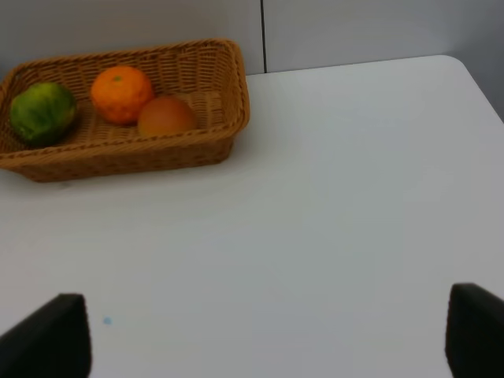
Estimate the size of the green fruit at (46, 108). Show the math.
True size ≈ 7.6 cm
Opposite edges: (19, 136), (66, 89)
Apparent size = √((66 − 19)² + (136 − 89)²) = 66 px
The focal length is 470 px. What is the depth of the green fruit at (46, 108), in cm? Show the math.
Depth = focal length × true size / apparent size = 470 × 7.6 / 66 = 54.1 cm
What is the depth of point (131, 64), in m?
0.608
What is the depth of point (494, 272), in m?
0.425
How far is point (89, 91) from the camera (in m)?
0.622
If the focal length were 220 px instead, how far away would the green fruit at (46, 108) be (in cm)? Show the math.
Depth = focal length × true size / apparent size = 220 × 7.6 / 66 = 25.3 cm
